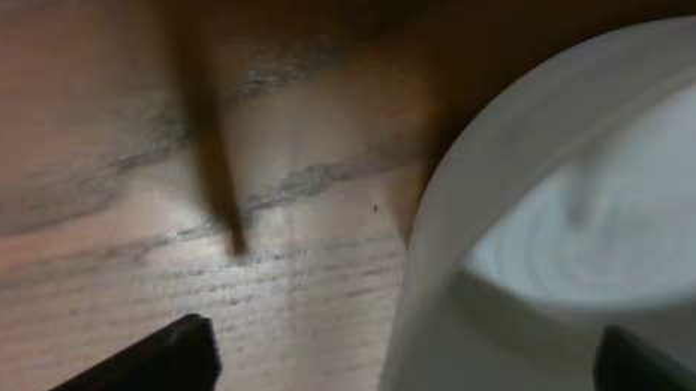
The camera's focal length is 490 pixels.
Prompt: How much up-down offset separates the pale bowl located at (644, 216) from the TCP's approach line in the tool frame?
Response: 15 millimetres up

Prompt: Compute the depth of the pale bowl located at (644, 216) in camera coordinates.
Response: 116 millimetres

Prompt: quick check: the pale bowl located at (644, 216) left or right of the tool tip
Response: right

